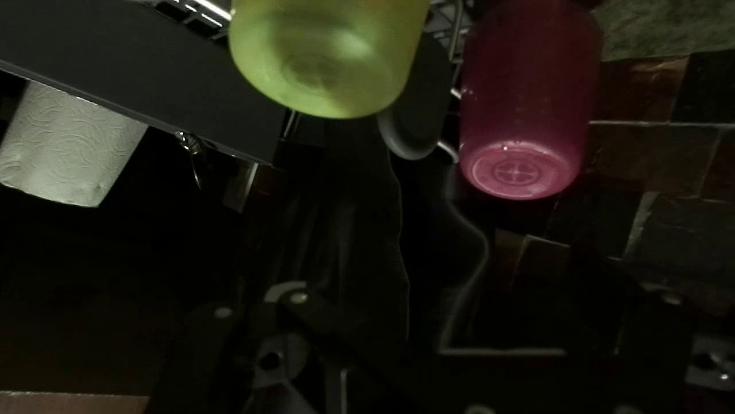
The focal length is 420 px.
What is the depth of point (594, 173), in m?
0.31
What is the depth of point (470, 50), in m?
0.23
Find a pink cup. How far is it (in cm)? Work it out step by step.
Location: (529, 103)
Opposite edges: (460, 92), (594, 105)
Span in the image = sqrt((594 - 460)**2 + (105 - 92)**2) = 135 px
Physical span ~ 6.6 cm
Distance = focal length * physical span / span in the image = 420 * 6.6 / 135 = 20.5 cm
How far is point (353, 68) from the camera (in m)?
0.13
